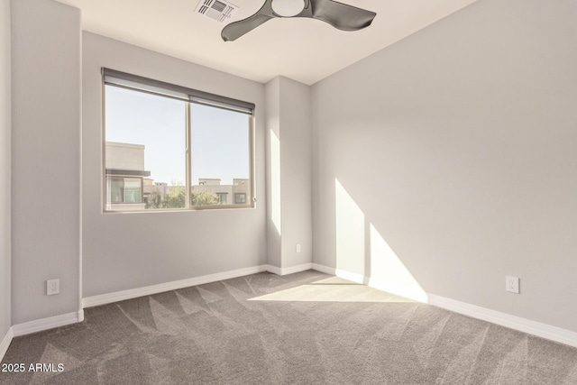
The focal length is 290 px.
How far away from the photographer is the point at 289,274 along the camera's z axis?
3807 mm

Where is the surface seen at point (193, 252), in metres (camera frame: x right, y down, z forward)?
(-1.10, 0.69, 3.37)

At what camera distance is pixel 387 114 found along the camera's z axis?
3.14 meters

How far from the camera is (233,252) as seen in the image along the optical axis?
12.1ft

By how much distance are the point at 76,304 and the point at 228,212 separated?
68.9 inches

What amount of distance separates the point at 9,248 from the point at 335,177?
3157 mm

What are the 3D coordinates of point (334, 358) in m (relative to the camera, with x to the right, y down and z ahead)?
(0.29, 1.05, 1.85)

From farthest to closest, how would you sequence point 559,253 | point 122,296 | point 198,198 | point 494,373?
point 198,198 > point 122,296 > point 559,253 > point 494,373

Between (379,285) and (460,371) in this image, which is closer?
(460,371)

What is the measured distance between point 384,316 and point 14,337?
284cm

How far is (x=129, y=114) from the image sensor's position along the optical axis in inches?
120

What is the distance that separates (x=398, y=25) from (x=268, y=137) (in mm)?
1993

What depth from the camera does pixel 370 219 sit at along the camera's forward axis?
10.9 feet

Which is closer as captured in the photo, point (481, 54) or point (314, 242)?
point (481, 54)

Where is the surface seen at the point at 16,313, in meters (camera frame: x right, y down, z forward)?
(-2.02, 0.90, 2.17)

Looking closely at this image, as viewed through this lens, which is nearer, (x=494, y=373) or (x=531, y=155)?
(x=494, y=373)

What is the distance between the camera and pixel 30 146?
2.23m

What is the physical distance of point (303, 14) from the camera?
2.22 m

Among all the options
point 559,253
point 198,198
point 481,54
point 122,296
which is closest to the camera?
point 559,253

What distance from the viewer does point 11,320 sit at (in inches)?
84.3

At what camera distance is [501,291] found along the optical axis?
7.53 feet

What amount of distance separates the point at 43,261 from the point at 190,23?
2356mm

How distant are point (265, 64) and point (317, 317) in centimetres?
284
